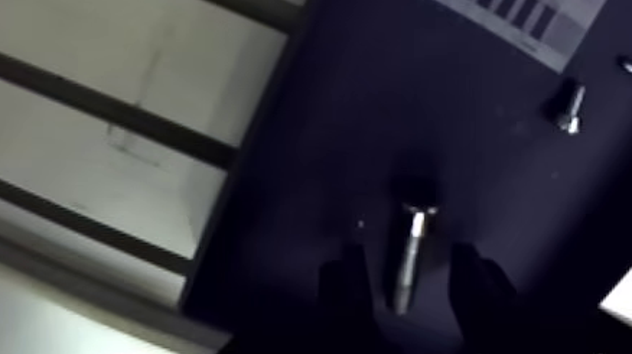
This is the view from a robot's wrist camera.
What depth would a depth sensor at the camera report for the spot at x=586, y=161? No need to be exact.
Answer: 16 cm
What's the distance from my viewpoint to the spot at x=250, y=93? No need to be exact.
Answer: 17 cm
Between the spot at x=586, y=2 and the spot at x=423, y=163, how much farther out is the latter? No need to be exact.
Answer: 3 cm
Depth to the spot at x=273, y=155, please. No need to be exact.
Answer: 17 cm
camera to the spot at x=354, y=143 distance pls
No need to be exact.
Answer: 17 cm
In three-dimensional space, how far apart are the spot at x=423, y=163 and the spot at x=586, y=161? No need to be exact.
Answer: 5 cm
